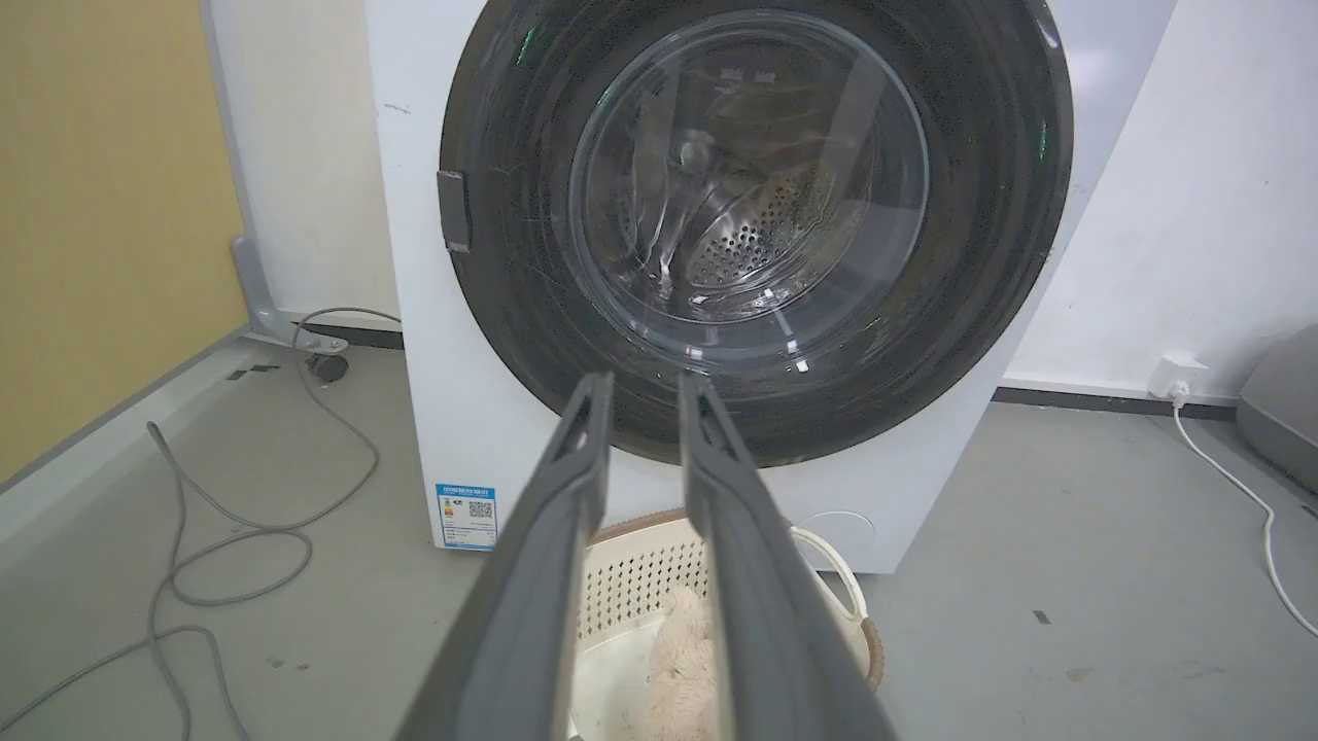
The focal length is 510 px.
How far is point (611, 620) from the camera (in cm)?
58.3
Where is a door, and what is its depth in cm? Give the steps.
Pixel: (989, 207)
Edges: (443, 233), (1053, 233)
Size in the image = 1053 − 443 = 610 px
Physical size ≈ 48.5 cm
Depth = focal length × physical size / size in the image = 510 × 48.5 / 610 = 40.5 cm
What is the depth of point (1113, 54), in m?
0.368
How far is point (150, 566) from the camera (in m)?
0.607
